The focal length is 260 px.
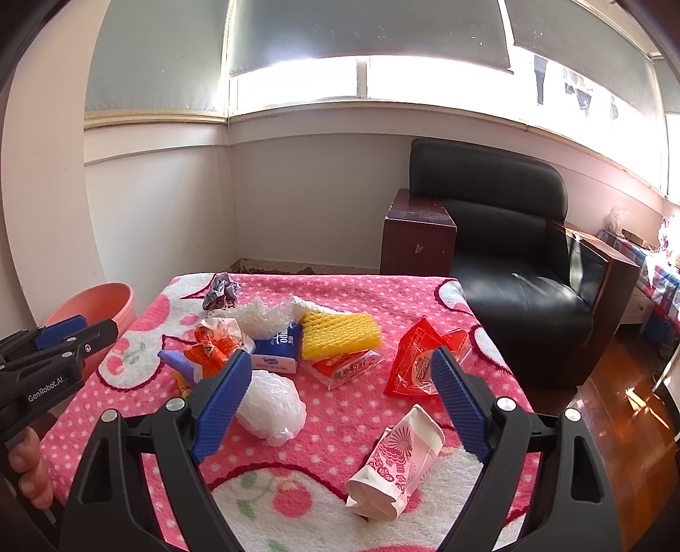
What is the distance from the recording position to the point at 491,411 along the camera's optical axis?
6.6cm

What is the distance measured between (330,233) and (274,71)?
1.029 m

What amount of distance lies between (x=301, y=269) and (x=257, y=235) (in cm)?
34.0

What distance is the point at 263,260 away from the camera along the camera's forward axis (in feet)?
5.251

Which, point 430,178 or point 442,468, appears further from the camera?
point 430,178

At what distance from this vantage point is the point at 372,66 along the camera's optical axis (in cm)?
100.8

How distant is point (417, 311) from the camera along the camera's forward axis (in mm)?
357

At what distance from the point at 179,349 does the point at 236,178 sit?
136.1cm

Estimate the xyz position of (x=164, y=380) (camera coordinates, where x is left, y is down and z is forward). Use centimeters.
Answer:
(20.1, 11.4, 23.2)

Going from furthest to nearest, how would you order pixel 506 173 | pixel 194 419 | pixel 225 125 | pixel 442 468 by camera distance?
pixel 225 125 → pixel 506 173 → pixel 442 468 → pixel 194 419

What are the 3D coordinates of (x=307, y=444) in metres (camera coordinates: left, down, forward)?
(0.029, 0.138, 0.188)

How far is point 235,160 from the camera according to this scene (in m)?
1.329

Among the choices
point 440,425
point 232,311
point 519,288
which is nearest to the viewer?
point 440,425

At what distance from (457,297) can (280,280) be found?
0.286 metres

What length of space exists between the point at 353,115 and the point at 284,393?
1.253m

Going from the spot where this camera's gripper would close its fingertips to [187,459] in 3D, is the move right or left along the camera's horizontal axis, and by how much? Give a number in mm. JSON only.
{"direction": "left", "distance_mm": 41}

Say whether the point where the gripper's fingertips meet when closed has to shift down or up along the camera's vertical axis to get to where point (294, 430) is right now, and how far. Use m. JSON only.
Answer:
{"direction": "down", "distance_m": 0.077}

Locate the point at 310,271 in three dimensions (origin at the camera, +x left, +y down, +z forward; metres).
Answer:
(0.186, -0.049, 1.541)

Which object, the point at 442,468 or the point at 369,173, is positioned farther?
the point at 369,173

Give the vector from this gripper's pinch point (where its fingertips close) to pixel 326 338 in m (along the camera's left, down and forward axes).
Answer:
(0.016, 0.021, 0.125)

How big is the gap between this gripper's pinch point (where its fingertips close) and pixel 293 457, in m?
0.124

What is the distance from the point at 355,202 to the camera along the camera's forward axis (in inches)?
52.04

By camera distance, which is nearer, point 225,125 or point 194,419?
point 194,419

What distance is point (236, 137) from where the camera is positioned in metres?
1.229

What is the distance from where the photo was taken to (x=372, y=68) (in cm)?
101.2

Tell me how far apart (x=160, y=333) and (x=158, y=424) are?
12.64 inches

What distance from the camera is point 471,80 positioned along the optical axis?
0.920 metres
